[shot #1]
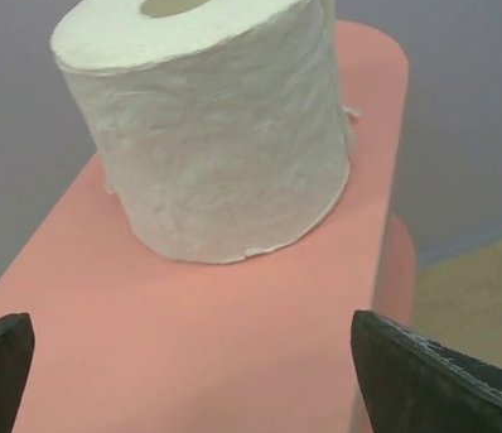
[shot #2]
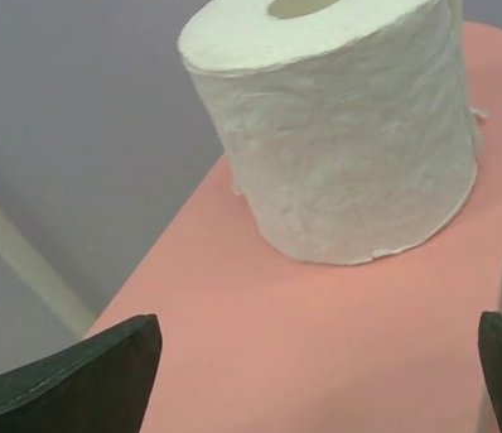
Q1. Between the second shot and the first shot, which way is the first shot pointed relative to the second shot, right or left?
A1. right

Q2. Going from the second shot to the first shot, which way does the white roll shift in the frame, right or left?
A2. left

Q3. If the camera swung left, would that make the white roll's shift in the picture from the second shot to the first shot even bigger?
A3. no

